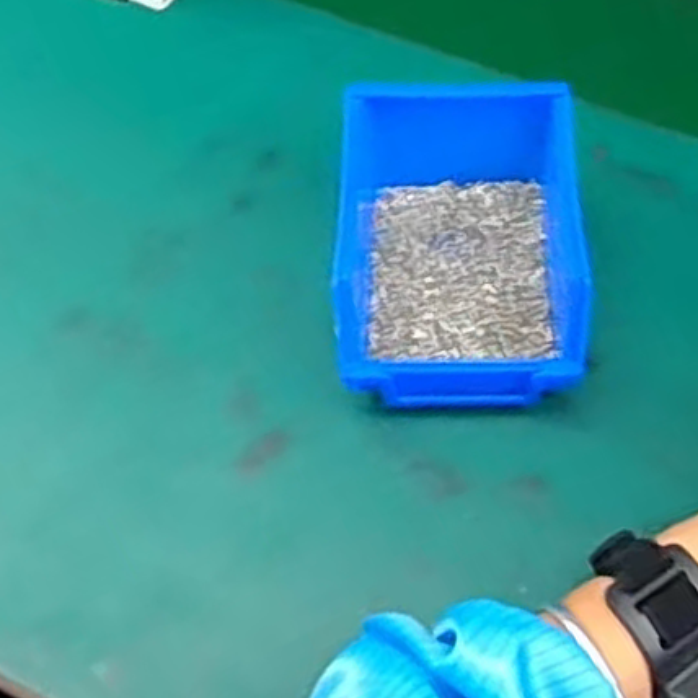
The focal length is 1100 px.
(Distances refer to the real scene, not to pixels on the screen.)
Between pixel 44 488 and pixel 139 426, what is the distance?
47mm

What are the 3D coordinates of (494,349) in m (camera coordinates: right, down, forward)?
(0.067, 0.000, 0.500)

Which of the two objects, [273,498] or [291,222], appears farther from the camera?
[291,222]

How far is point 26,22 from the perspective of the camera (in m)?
0.643

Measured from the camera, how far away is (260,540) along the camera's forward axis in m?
0.488

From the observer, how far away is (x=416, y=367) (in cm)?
47.5

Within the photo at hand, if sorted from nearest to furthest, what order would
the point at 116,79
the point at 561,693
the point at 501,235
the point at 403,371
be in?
the point at 561,693 < the point at 403,371 < the point at 501,235 < the point at 116,79

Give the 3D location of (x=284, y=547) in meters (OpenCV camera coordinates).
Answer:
(-0.026, 0.083, 0.485)

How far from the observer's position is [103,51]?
630 millimetres

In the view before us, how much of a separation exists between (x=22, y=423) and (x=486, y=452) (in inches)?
8.26

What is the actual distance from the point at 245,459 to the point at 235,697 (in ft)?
0.321

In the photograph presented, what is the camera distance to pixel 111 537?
49.6 cm

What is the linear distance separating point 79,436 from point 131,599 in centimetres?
7.9

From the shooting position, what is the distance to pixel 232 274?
0.541 meters

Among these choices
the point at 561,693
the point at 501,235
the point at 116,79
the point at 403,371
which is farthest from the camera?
the point at 116,79

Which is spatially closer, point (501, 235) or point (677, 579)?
point (677, 579)

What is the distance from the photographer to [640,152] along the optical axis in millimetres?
565

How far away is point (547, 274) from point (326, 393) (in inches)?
4.64

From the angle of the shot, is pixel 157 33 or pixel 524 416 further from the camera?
pixel 157 33

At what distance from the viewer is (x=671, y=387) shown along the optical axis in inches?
20.10

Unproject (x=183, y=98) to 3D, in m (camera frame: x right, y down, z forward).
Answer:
(-0.091, -0.139, 0.610)

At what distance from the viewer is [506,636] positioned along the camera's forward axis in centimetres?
37.3

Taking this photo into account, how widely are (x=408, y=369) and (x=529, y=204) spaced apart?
4.81 inches
